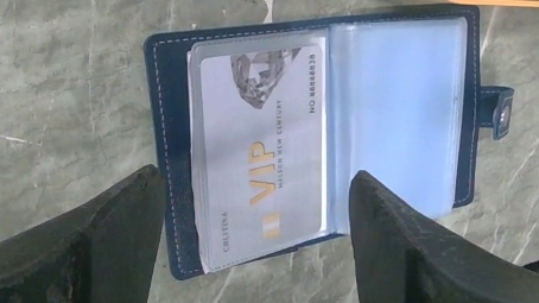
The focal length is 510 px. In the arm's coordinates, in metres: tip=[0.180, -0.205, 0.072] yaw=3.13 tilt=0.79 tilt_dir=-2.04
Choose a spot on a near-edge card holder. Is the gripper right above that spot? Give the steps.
Near-edge card holder: pixel (398, 102)
Going straight down, the gripper lands at: (206, 138)
Error right in the picture ≈ 0.089 m
Error up in the picture ≈ 0.009 m
Picture right, in the arm's axes = (cos(yaw), sin(yaw)) = (cos(3.13), sin(3.13)) = (-1.000, 0.012)
Picture up, in the arm's axes = (-sin(yaw), cos(yaw)) = (-0.012, -1.000)
Move = error right · picture right + error up · picture up = 0.089 · (-1.000, 0.012) + 0.009 · (-0.012, -1.000) = (-0.089, -0.008) m
New position = tip + move = (0.180, -0.205) + (-0.089, -0.008) = (0.091, -0.213) m
Distance to move = √((-0.089)² + (-0.008)²) = 0.089 m
Lined up (within 0.02 m)? 0.089 ≥ 0.02, so no
